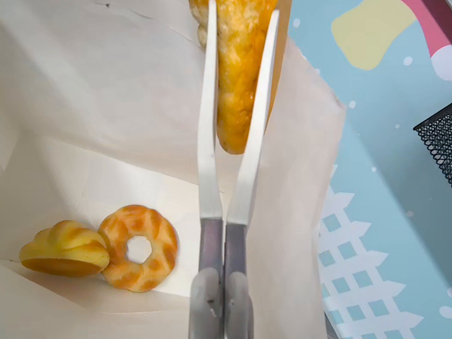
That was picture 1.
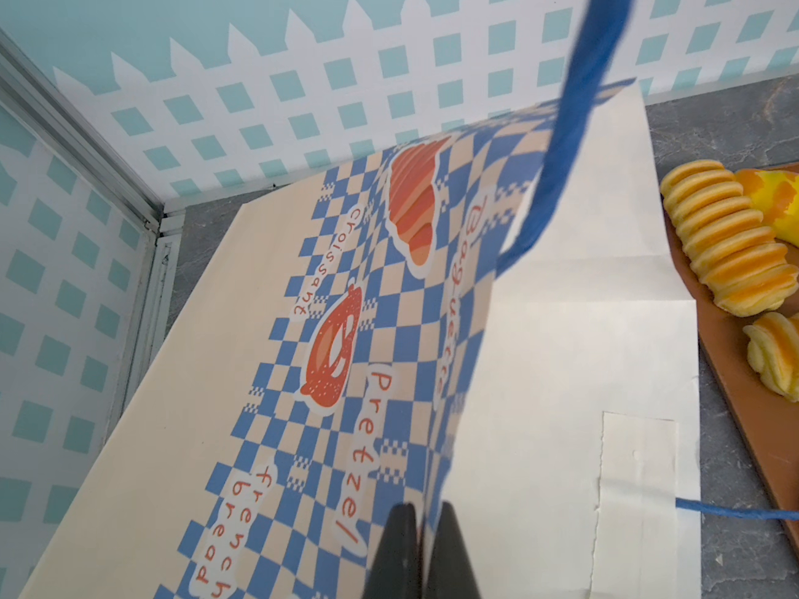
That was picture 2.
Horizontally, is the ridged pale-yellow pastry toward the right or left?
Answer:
Right.
